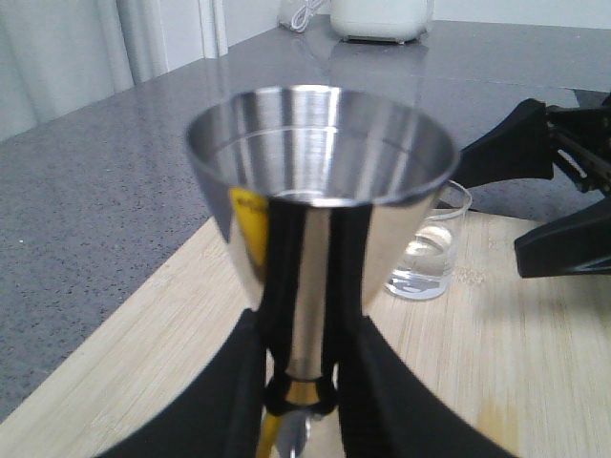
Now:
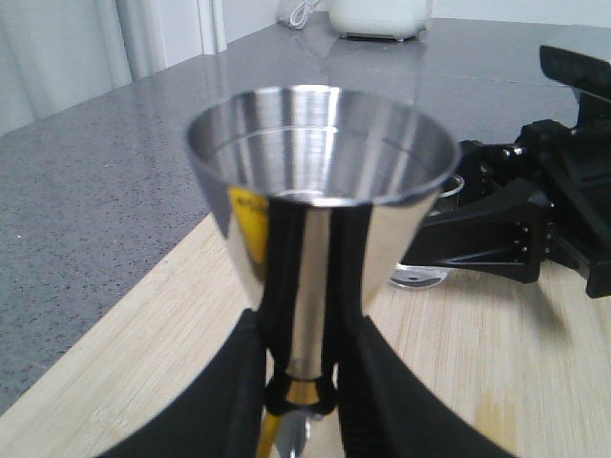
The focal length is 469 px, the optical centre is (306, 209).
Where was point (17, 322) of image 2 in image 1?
[19, 326]
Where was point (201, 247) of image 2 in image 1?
[203, 251]
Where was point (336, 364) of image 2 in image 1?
on the gripper
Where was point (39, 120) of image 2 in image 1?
[41, 125]
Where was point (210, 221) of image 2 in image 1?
[211, 225]
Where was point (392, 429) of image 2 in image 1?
on the gripper
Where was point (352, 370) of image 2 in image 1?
on the gripper
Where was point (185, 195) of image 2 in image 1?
[187, 198]
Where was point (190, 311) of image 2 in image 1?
[191, 316]
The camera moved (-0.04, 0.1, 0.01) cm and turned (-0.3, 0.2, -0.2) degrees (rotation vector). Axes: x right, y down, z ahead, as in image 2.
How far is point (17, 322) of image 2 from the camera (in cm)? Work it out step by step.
Match in image 1: (19, 326)
Lens distortion: small
With the camera's turn undone = (19, 326) rotated by (0.3, -0.2, 0.2) degrees = (17, 323)
Parallax in y = 323 − 322 = 1 px, too small to triangulate
Depth ≈ 28.5 cm
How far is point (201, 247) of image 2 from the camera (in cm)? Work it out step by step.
Match in image 1: (203, 251)
Lens distortion: small
With the camera's turn undone = (203, 251) rotated by (0.3, -0.2, 0.2) degrees = (201, 248)
Parallax in y = 248 − 247 = 1 px, too small to triangulate
Depth ≈ 32.0 cm
